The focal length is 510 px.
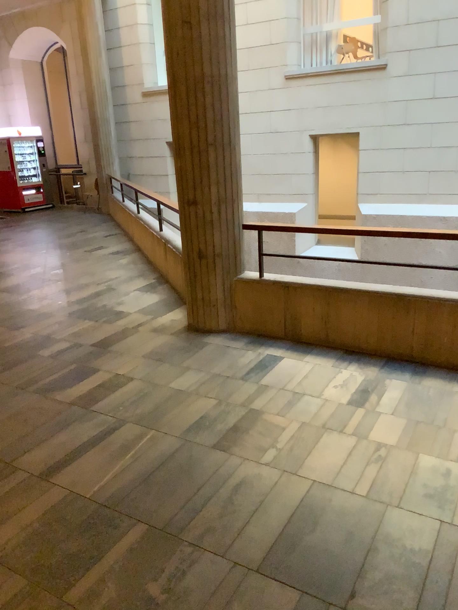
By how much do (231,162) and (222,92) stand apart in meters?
0.52

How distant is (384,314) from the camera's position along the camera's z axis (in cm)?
366

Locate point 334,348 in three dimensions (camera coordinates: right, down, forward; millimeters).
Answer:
(817, 383, 3902)

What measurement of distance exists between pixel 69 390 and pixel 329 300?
6.52 ft

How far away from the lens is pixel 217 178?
3988 millimetres

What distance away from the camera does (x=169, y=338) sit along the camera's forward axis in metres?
4.23

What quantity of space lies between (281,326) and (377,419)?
1346 mm

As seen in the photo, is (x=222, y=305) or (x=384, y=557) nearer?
(x=384, y=557)

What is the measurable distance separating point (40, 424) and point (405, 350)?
2495 mm

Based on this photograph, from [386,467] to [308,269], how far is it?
2.06 meters

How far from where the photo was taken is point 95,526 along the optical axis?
2.20 meters

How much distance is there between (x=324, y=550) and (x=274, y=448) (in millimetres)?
721

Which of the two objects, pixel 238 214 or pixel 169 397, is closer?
pixel 169 397

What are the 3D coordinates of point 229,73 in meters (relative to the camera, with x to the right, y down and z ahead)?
(0.01, -1.70, 3.82)

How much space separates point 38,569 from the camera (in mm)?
2000

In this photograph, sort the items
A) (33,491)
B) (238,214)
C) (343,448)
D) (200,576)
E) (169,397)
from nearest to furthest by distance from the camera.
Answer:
(200,576) → (33,491) → (343,448) → (169,397) → (238,214)

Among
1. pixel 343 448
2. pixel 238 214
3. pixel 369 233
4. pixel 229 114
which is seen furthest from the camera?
pixel 238 214

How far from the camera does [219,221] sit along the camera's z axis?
4.09m

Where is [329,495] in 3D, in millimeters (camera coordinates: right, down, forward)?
(463, 903, 2314)

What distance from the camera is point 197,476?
250 centimetres

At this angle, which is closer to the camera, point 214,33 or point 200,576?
point 200,576

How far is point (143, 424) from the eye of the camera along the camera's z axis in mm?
2988

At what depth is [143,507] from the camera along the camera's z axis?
231 cm
